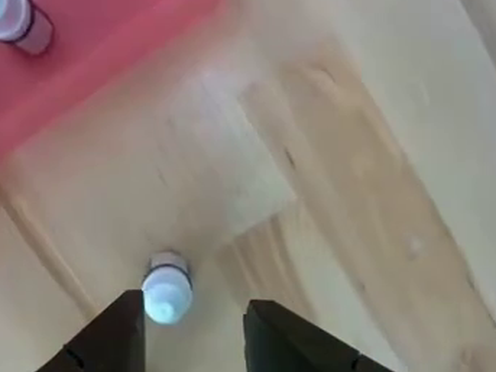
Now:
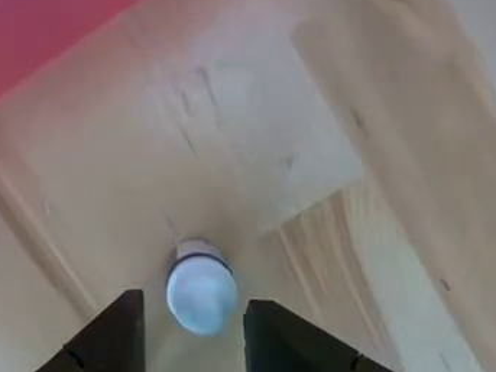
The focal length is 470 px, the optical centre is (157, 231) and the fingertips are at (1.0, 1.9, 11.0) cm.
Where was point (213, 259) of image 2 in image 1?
[176, 269]
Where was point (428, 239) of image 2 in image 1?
[347, 251]
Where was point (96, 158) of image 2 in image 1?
[92, 190]
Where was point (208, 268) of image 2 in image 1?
[173, 275]
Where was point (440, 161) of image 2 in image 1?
[354, 190]
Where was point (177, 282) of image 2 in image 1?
[150, 285]
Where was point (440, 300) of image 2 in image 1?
[357, 297]
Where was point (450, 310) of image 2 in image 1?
[365, 305]
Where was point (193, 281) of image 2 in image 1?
[161, 284]
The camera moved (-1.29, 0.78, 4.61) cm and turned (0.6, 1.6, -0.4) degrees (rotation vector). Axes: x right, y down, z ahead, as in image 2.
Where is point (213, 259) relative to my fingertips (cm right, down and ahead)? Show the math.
In image 1: (176, 269)
Lens distortion: small
Corrected for the turn = (176, 269) rotated by (-0.6, -1.6, 0.4) degrees = (163, 274)
Parallax in x = 163 - 213 = -50 px
Pixels from centre = 163 - 157 = 6 px
Depth = (focal length * move right - pixels from centre * move ahead) / parallax = (470 * (-1.29) - 6 * 4.61) / (-50) = (-606.3 - 27.66) / (-50) = -633.96 / (-50) = 12.7 cm
Right of the camera = (x - centre x) * depth / focal length = (213 - 157) * 12.7 / 470 = 1.5 cm
Down from the camera = (y - centre y) * depth / focal length = (259 - 231) * 12.7 / 470 = 0.8 cm
Offset = (right, down, depth) - fingertips = (1.5, 0.8, 12.7) - (1.0, 1.9, 11.0) = (0.5, -1.1, 1.7) cm
Would the fingertips close on that exact spot? no
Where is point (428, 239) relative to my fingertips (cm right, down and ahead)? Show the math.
In image 1: (347, 251)
Lens distortion: small
Corrected for the turn = (347, 251) rotated by (-0.6, -1.6, 0.4) degrees = (332, 257)
Parallax in x = 332 - 428 = -96 px
Pixels from centre = 332 - 157 = 175 px
Depth = (focal length * move right - pixels from centre * move ahead) / parallax = (470 * (-1.29) - 175 * 4.61) / (-96) = (-606.3 - 806.75) / (-96) = -1413.05 / (-96) = 14.7 cm
Right of the camera = (x - centre x) * depth / focal length = (428 - 157) * 14.7 / 470 = 8.5 cm
Down from the camera = (y - centre y) * depth / focal length = (239 - 231) * 14.7 / 470 = 0.3 cm
Offset = (right, down, depth) - fingertips = (8.5, 0.3, 14.7) - (1.0, 1.9, 11.0) = (7.5, -1.6, 3.7) cm
Would the fingertips close on that exact spot? no
